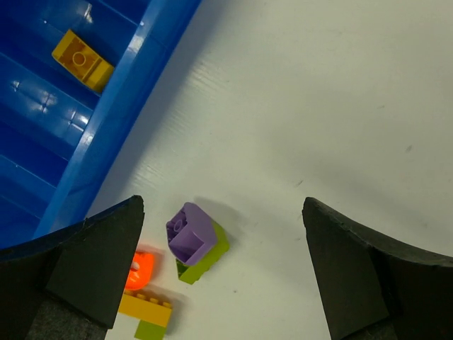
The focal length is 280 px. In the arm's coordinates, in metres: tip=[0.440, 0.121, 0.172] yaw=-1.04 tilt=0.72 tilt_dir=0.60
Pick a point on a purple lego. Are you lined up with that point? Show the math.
Purple lego: at (191, 233)
Spot straight below the gripper: (237, 163)
Offset right in the picture: about -0.043 m
Offset up in the picture: about -0.061 m
Picture right, in the arm's axes = (cos(yaw), sin(yaw)) = (cos(-1.04), sin(-1.04)) = (0.506, -0.862)
Picture up, in the arm's axes = (-sin(yaw), cos(yaw)) = (0.862, 0.506)
Move = offset right * picture right + offset up * picture up = -0.043 * (0.506, -0.862) + (-0.061) * (0.862, 0.506) = (-0.074, 0.006) m
Goal = tip + move = (0.440, 0.121) + (-0.074, 0.006) = (0.366, 0.127) m
Length of the move = sqrt((-0.074)^2 + 0.006^2) = 0.074 m
Lined up (within 0.02 m)? 0.074 >= 0.02, so no
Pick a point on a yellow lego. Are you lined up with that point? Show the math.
Yellow lego: at (73, 53)
Spot straight below the gripper: (237, 163)
Offset right in the picture: about -0.161 m
Offset up in the picture: about 0.112 m
Picture right, in the arm's axes = (cos(yaw), sin(yaw)) = (cos(-1.04), sin(-1.04)) = (0.506, -0.862)
Picture up, in the arm's axes = (-sin(yaw), cos(yaw)) = (0.862, 0.506)
Move = offset right * picture right + offset up * picture up = -0.161 * (0.506, -0.862) + 0.112 * (0.862, 0.506) = (0.015, 0.195) m
Goal = tip + move = (0.440, 0.121) + (0.015, 0.195) = (0.455, 0.316) m
Length of the move = sqrt(0.015^2 + 0.195^2) = 0.196 m
Lined up (within 0.02 m)? 0.196 >= 0.02, so no
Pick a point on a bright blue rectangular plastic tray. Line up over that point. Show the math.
Bright blue rectangular plastic tray: at (64, 131)
Spot straight below the gripper: (237, 163)
Offset right in the picture: about -0.193 m
Offset up in the picture: about 0.035 m
Picture right, in the arm's axes = (cos(yaw), sin(yaw)) = (cos(-1.04), sin(-1.04)) = (0.506, -0.862)
Picture up, in the arm's axes = (-sin(yaw), cos(yaw)) = (0.862, 0.506)
Move = offset right * picture right + offset up * picture up = -0.193 * (0.506, -0.862) + 0.035 * (0.862, 0.506) = (-0.067, 0.184) m
Goal = tip + move = (0.440, 0.121) + (-0.067, 0.184) = (0.373, 0.305) m
Length of the move = sqrt((-0.067)^2 + 0.184^2) = 0.196 m
Lined up to begin with (within 0.02 m)? 0.196 >= 0.02, so no
